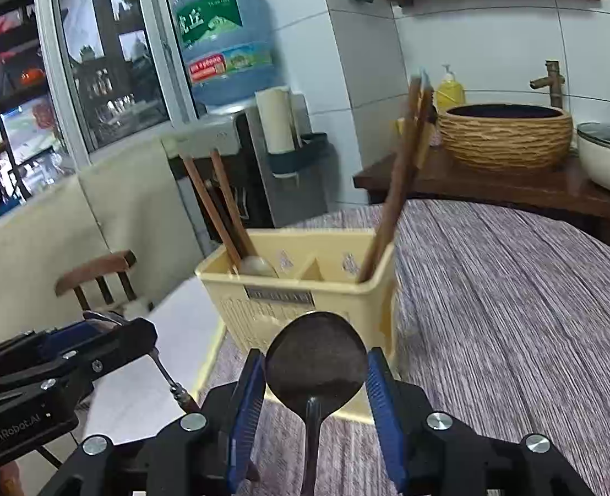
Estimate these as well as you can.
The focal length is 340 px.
Please tell me the depth of the dark spoon seen at (315, 361) as seen from the camera.
(A) 20.3 centimeters
(B) 11.8 centimeters
(C) 6.9 centimeters
Answer: B
What is the true 3D distance from the dark spoon seen at (315, 361) to the spot at pixel (510, 242)?
(A) 46.2 centimeters
(B) 24.2 centimeters
Answer: A
At what distance from the camera does the spot at pixel (510, 242) appear?
(A) 45.4 centimeters
(B) 24.3 centimeters
Answer: A
How far away does the spot at pixel (124, 451) sit from the point where this was shot?
(A) 6.0 centimeters
(B) 3.7 centimeters
Answer: A
please estimate depth for the spot at pixel (128, 422)
(A) 31.3 centimeters
(B) 48.9 centimeters
(C) 12.8 centimeters
(D) 20.0 centimeters
Answer: A
i need the depth for the spot at pixel (308, 81)
(A) 92.6 centimeters
(B) 50.1 centimeters
Answer: A
